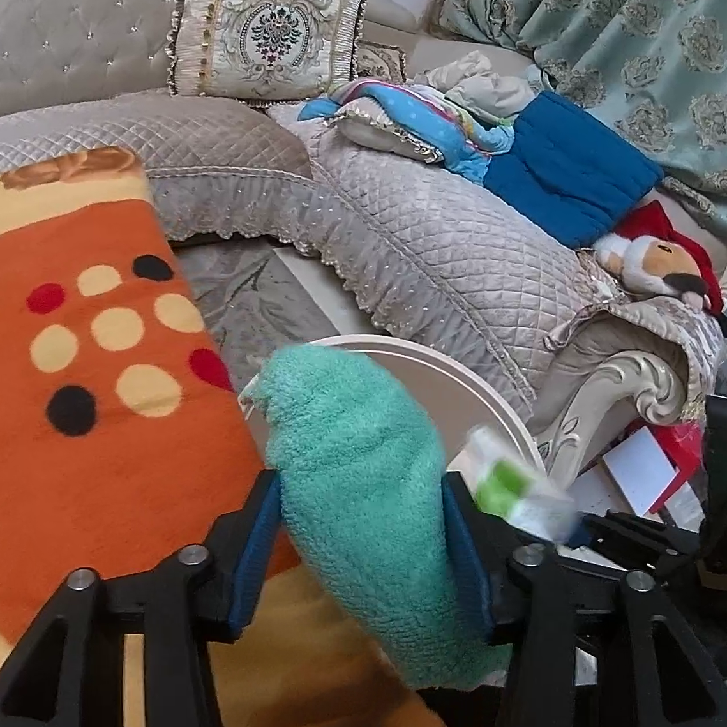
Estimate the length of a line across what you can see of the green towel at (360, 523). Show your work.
Actual size ~ 4.2 cm
Edge pixels: (295, 545), (440, 497)
Apparent size = sqrt((440 - 295)**2 + (545 - 497)**2) = 153 px
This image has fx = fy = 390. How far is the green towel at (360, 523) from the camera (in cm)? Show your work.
Distance from the camera = focal length * actual size / apparent size = 390 * 4.2 / 153 = 10.7 cm
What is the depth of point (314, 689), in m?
0.115
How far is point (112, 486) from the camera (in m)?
0.141
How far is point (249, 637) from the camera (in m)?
0.122
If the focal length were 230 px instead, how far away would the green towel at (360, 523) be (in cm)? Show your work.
Distance from the camera = focal length * actual size / apparent size = 230 * 4.2 / 153 = 6.3 cm
